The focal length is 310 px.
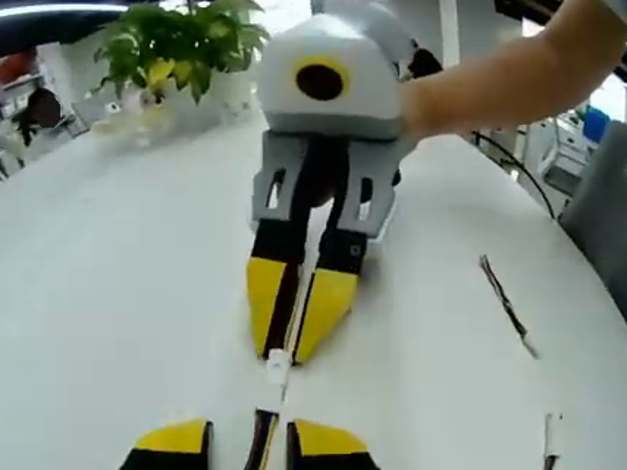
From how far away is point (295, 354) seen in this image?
14.0 cm

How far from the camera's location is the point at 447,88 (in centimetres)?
23.1

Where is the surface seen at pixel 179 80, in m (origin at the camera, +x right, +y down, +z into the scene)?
(-0.226, -0.293, 0.481)

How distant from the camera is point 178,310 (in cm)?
17.3

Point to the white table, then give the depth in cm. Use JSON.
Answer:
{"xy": [81, 309], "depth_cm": 16.8}

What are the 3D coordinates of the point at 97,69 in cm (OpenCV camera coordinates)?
(-364.7, -323.4, 406.1)

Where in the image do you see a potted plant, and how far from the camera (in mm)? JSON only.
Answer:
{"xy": [176, 46], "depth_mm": 466}

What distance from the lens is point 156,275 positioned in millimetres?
201

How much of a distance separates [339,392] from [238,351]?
5.7 centimetres

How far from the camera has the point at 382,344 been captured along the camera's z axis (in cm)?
15.7

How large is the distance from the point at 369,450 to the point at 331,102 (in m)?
0.161

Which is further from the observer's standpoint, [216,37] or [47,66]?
[47,66]

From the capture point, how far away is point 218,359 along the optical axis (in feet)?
0.475

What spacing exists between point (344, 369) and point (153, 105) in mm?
605

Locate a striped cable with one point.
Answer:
[254, 458]

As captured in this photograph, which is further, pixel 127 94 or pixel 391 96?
pixel 127 94

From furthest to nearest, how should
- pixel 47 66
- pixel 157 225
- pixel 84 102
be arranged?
pixel 47 66 > pixel 84 102 > pixel 157 225

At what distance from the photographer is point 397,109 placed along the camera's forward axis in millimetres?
147

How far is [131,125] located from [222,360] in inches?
22.41

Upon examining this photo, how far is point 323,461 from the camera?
0.070 meters
